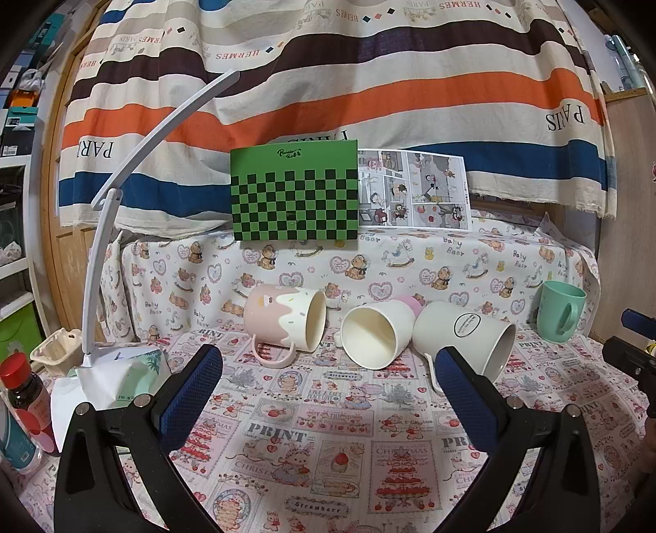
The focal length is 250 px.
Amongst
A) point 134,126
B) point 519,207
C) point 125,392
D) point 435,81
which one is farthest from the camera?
point 519,207

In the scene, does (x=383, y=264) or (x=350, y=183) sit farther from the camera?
(x=383, y=264)

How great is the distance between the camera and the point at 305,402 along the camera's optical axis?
0.23 metres

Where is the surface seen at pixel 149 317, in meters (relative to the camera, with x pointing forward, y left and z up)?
(0.399, 0.346, -0.086)

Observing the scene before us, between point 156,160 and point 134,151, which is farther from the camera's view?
point 156,160

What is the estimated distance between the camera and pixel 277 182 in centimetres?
31.0

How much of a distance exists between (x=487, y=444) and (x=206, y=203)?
45.7 centimetres

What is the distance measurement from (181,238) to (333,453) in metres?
0.39

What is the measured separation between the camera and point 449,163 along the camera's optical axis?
42.5cm

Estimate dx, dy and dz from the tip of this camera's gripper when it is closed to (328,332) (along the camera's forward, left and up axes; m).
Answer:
(0.247, -0.003, -0.055)

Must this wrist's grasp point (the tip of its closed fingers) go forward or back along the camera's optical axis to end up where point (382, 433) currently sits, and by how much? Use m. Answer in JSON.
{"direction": "forward", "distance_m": 0.058}

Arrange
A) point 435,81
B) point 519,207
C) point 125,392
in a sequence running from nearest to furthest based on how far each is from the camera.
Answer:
point 125,392 < point 435,81 < point 519,207

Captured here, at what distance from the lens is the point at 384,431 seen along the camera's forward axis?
0.627ft

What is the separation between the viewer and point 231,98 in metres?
0.34

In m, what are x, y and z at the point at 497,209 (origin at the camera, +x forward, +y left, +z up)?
(0.429, -0.358, 0.136)

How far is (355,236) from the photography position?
327mm

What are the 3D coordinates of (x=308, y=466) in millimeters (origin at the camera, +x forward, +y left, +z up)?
(156, 15, -152)

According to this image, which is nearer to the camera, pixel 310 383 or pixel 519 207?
pixel 310 383

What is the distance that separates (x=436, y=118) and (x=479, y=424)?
51.6 centimetres

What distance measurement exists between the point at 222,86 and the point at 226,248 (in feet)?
0.78

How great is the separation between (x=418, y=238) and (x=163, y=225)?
16.24 inches

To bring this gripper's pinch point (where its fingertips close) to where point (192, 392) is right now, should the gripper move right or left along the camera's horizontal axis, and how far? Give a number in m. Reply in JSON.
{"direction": "left", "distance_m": 0.049}

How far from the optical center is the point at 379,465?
0.511ft

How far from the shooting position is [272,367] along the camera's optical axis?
28.5cm

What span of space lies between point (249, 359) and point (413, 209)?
1.187 ft

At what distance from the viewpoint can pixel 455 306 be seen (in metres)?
0.28

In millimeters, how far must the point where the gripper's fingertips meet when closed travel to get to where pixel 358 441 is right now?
124
